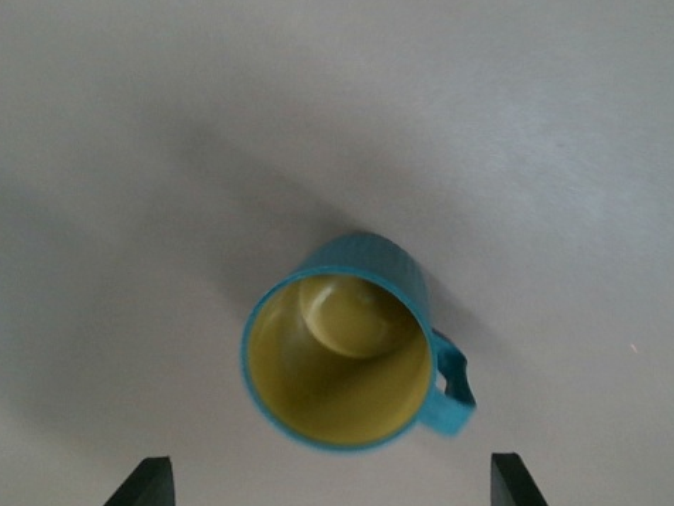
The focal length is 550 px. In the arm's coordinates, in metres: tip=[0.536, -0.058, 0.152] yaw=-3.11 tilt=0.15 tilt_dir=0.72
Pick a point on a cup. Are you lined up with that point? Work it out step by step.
Cup: pixel (347, 363)
Going straight down, the gripper lands at: (378, 314)
Error right in the picture: about -0.017 m
Error up in the picture: about -0.028 m
Picture right, in the arm's axes = (cos(yaw), sin(yaw)) = (cos(-3.11), sin(-3.11)) = (-1.000, -0.032)
Picture up, in the arm's axes = (-sin(yaw), cos(yaw)) = (0.032, -1.000)
Move = error right * picture right + error up * picture up = -0.017 * (-1.000, -0.032) + (-0.028) * (0.032, -1.000) = (0.016, 0.029) m
New position = tip + move = (0.536, -0.058) + (0.016, 0.029) = (0.552, -0.029) m
Length of the move = sqrt(0.016^2 + 0.029^2) = 0.033 m
Lined up (within 0.02 m)? 0.033 >= 0.02, so no
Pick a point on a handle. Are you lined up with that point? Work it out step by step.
Handle: pixel (448, 408)
Going straight down, the gripper lands at: (378, 314)
Error right in the picture: about 0.038 m
Error up in the picture: about -0.024 m
Picture right, in the arm's axes = (cos(yaw), sin(yaw)) = (cos(-3.11), sin(-3.11)) = (-1.000, -0.032)
Picture up, in the arm's axes = (-sin(yaw), cos(yaw)) = (0.032, -1.000)
Move = error right * picture right + error up * picture up = 0.038 * (-1.000, -0.032) + (-0.024) * (0.032, -1.000) = (-0.039, 0.023) m
New position = tip + move = (0.536, -0.058) + (-0.039, 0.023) = (0.497, -0.035) m
Length of the move = sqrt((-0.039)^2 + 0.023^2) = 0.045 m
Lined up (within 0.02 m)? 0.045 >= 0.02, so no
